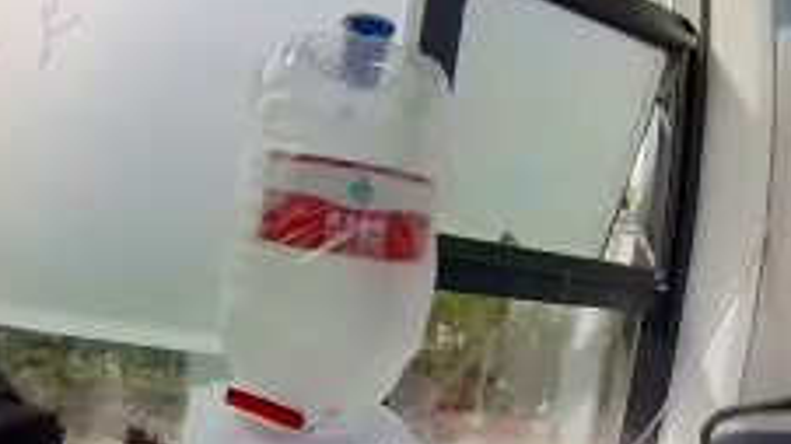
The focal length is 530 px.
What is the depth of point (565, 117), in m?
1.485
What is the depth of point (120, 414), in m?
1.105
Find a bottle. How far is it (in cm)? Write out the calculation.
Position in the image: (327, 295)
Endpoints: (241, 212), (432, 233)
Size in the image = sqrt((432 - 241)^2 + (233 - 212)^2) = 192 px
Real size ≈ 21.7 cm
Distance from the camera = focal length * real size / size in the image = 530 * 21.7 / 192 = 59.9 cm
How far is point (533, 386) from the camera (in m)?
1.536
